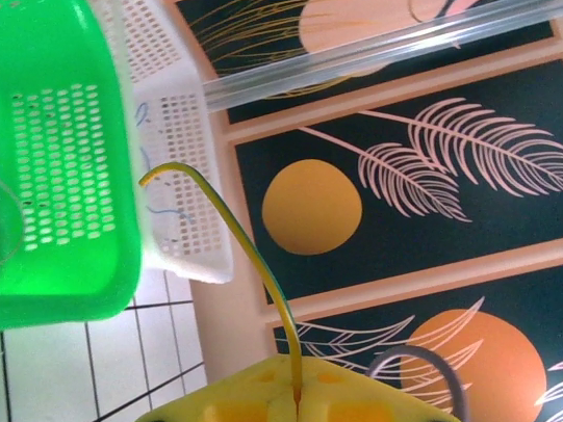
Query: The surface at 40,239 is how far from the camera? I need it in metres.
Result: 0.318 metres.
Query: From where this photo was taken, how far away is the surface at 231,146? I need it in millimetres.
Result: 797 millimetres.
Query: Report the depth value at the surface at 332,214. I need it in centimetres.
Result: 74.5 centimetres.
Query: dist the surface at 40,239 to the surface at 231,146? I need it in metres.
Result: 0.509 metres.
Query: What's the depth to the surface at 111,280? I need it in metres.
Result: 0.295 metres.
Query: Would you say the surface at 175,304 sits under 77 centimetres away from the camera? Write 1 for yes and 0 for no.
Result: 1
